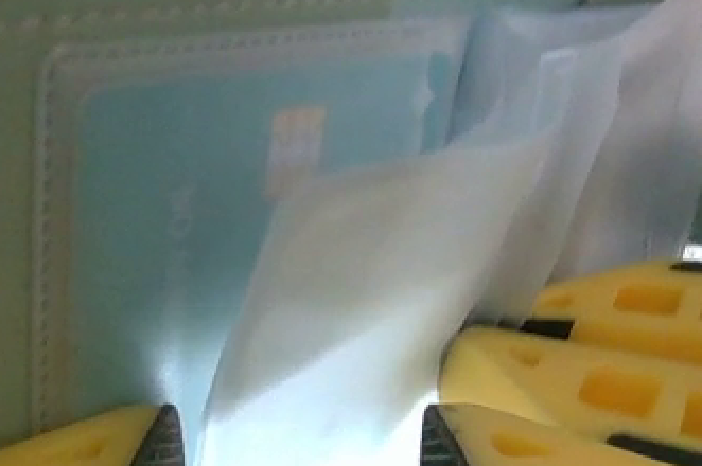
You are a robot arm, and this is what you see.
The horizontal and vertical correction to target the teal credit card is 0.012 meters to the left and 0.031 meters up.
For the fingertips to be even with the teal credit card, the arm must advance 0.008 meters.
